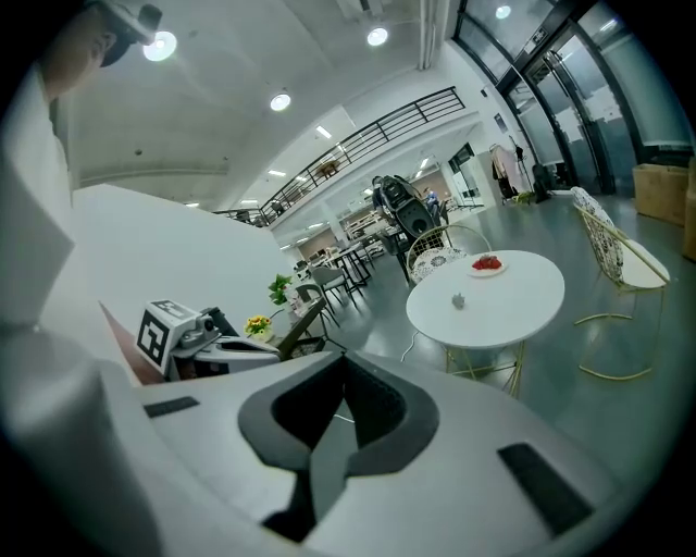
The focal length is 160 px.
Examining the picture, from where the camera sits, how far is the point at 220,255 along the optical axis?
233.1cm

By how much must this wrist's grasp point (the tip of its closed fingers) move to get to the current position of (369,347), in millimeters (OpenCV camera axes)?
(219, 663, 1417)

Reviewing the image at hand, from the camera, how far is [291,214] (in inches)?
208.98

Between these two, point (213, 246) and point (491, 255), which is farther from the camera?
point (213, 246)

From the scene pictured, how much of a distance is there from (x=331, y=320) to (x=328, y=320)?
0.151ft

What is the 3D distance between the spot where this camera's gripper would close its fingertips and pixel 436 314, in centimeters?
42.2

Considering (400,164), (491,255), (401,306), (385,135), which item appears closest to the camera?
(491,255)

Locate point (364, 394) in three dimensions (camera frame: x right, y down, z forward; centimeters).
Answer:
(0.9, 6.5, 7.7)

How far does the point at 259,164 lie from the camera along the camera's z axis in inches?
177.84

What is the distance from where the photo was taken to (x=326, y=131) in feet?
13.502

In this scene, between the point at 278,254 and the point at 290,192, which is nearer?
the point at 278,254

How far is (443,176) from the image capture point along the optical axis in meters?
4.944

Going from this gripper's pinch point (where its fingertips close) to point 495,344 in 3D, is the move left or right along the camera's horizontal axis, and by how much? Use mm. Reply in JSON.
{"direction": "right", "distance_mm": 299}

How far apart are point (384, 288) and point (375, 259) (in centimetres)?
204.3

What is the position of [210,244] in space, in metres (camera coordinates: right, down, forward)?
(-2.254, -0.499, 2.223)

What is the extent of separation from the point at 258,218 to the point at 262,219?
17.5 cm

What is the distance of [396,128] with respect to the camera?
3.627 meters

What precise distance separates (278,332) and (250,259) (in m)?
2.540

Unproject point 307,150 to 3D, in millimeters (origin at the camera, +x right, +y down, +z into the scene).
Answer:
(-1316, -4051, 4553)

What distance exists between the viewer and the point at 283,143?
411.0cm

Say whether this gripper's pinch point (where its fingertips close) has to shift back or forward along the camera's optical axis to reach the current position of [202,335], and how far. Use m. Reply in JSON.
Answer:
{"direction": "forward", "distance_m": 0.065}

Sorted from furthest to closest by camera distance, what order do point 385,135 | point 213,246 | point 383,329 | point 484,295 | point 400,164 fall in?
point 400,164 > point 385,135 > point 213,246 > point 383,329 > point 484,295

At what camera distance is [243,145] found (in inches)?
147.22

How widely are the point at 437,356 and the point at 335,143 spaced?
19.508ft

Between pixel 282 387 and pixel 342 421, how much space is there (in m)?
1.240

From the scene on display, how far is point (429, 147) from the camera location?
3.788m

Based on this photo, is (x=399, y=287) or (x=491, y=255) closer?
(x=491, y=255)
